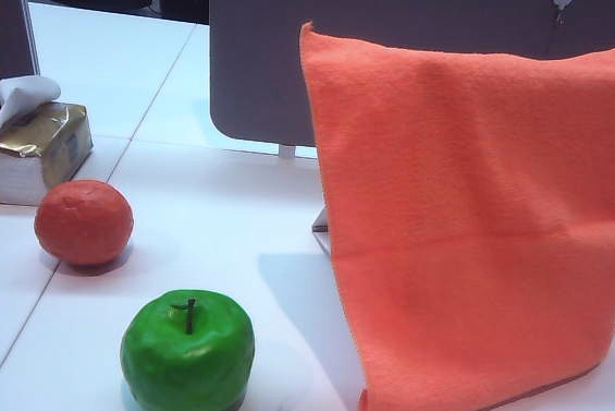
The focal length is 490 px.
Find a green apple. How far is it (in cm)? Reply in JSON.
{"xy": [188, 357], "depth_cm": 28.5}
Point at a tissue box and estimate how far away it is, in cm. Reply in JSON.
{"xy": [38, 148], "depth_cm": 47.1}
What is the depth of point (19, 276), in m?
0.408
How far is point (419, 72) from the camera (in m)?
0.309
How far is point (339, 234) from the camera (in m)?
0.322
